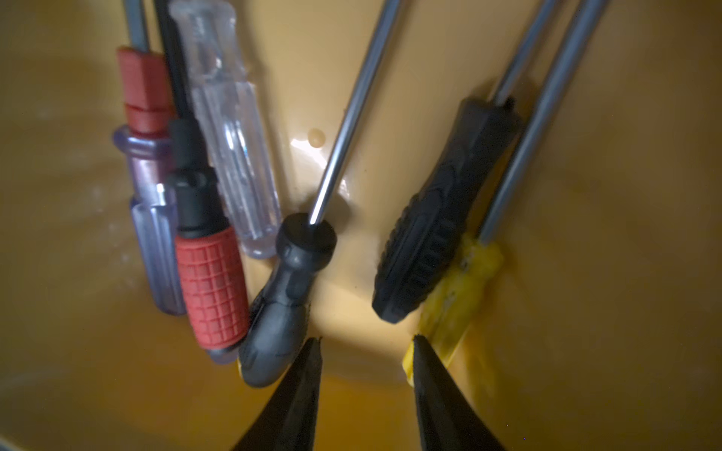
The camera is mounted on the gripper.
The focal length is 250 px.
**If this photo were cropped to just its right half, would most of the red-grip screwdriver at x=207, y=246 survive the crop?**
No.

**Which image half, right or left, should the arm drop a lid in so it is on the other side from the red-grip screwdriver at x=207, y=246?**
Right.

